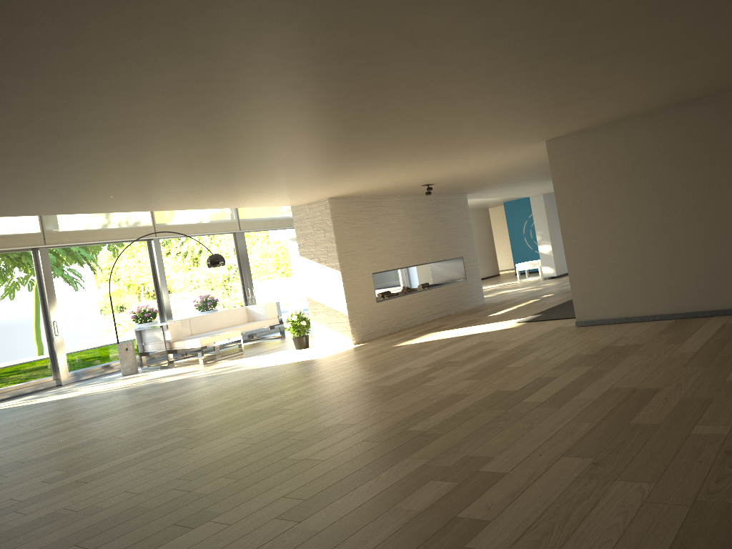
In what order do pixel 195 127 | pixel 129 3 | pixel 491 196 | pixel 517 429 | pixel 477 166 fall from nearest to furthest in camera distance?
pixel 129 3 → pixel 517 429 → pixel 195 127 → pixel 477 166 → pixel 491 196

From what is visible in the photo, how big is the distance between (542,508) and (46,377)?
8.87m

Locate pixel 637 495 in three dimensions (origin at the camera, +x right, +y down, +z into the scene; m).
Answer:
(0.97, 0.82, 2.27)

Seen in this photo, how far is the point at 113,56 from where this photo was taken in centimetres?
250

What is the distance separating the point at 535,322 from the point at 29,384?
711 centimetres

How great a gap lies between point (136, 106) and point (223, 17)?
1.07 metres

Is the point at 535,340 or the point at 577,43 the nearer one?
the point at 577,43

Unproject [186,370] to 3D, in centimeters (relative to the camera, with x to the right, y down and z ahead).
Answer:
(-244, 142, 864)

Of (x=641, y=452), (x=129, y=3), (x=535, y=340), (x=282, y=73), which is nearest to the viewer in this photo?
(x=129, y=3)

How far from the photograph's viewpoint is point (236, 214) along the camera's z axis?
12267mm

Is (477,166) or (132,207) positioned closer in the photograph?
(132,207)

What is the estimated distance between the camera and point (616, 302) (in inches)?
247

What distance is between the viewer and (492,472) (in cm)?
275

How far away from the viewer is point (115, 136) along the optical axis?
143 inches

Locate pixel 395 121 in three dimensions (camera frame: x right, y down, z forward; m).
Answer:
(0.21, -1.02, 4.47)

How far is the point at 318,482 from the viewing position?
9.85 ft

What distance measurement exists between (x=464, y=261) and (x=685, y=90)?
232 inches

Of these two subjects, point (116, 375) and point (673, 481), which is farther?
point (116, 375)

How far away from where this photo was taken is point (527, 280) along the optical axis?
15499mm

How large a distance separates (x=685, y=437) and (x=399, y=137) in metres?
3.13

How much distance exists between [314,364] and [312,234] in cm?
207

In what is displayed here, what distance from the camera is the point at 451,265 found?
10.9m

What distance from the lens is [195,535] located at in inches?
103
